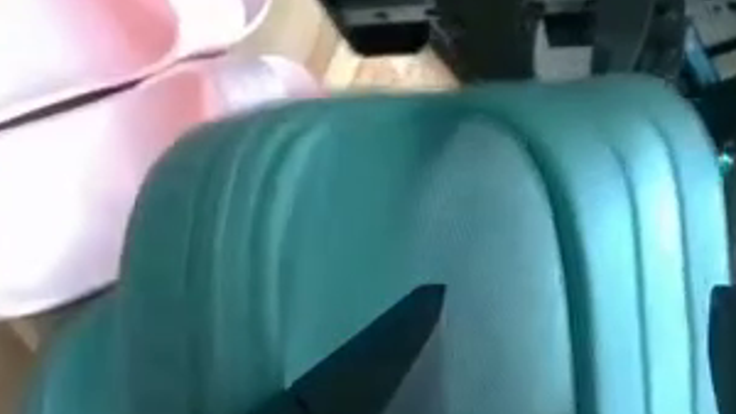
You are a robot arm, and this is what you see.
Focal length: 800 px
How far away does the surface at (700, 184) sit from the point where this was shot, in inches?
6.2 in

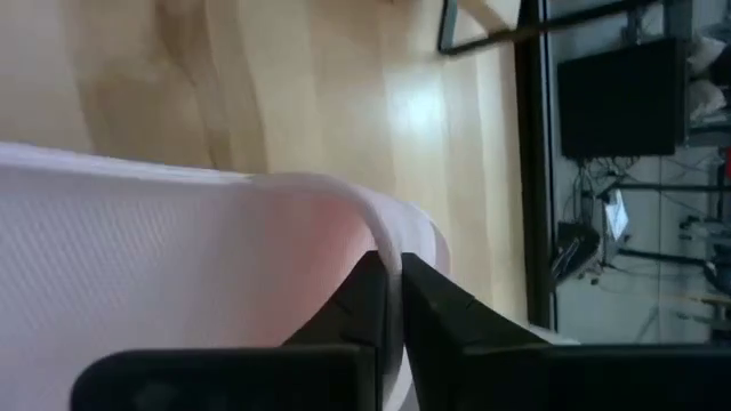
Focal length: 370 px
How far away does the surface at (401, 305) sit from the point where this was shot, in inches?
3.7 in

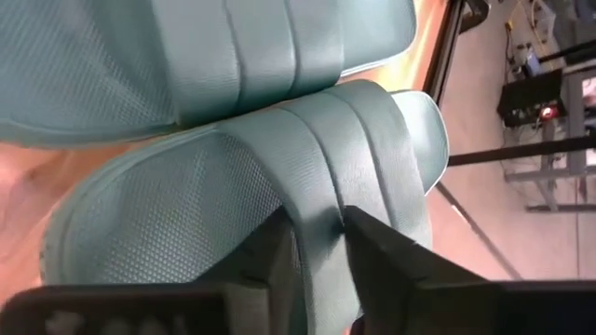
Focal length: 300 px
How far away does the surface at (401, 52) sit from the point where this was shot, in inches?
8.7 in

